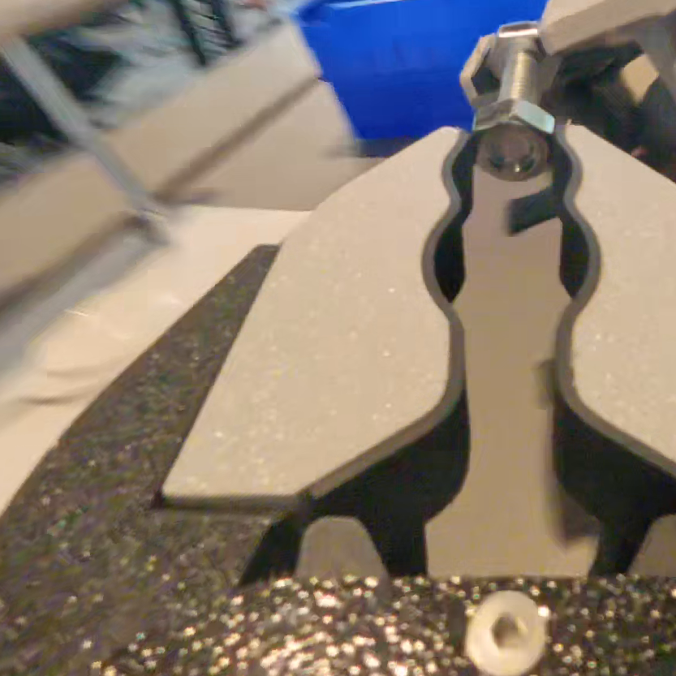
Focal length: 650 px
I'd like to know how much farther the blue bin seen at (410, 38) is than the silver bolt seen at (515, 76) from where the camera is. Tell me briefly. By about 0.258m.
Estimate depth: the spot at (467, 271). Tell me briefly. Maybe 0.325m.
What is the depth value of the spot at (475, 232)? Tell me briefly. The depth is 0.346m.
